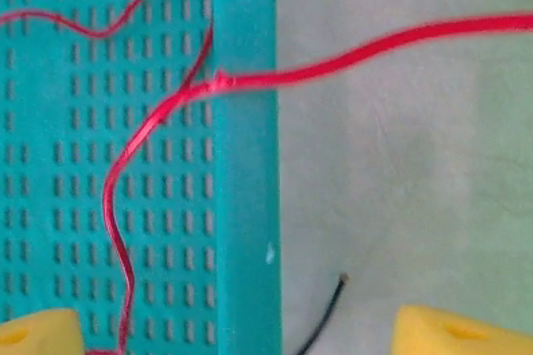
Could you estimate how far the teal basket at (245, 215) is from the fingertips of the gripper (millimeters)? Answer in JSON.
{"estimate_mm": 25}
